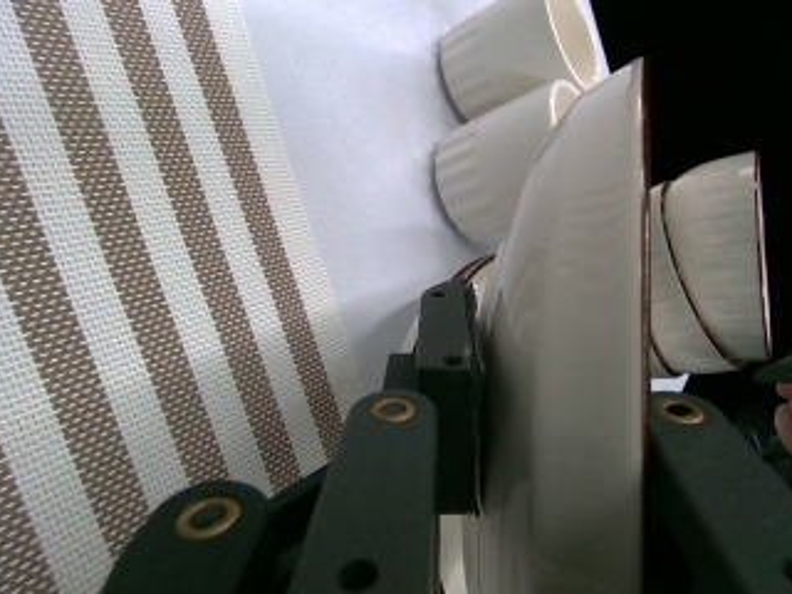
- Let me know the length of the white bowl near <711, 199>. Tell me briefly.
- Lengthwise, the white bowl near <711, 199> comes in at around 99 mm.
- Estimate depth: the white bowl near <711, 199>. Tell me briefly.
- From where the picture was taken, the white bowl near <711, 199> is about 268 mm away.
